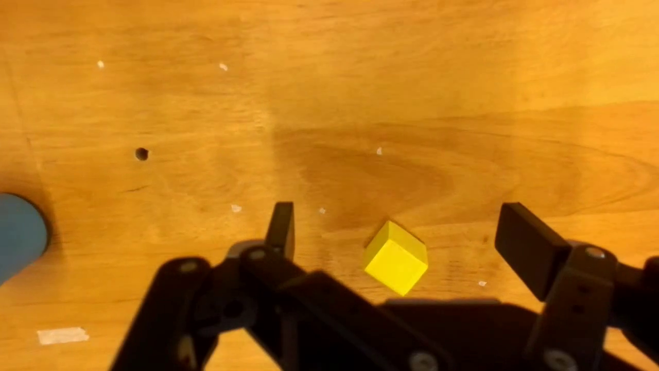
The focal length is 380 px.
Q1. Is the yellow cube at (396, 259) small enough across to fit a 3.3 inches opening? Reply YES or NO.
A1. YES.

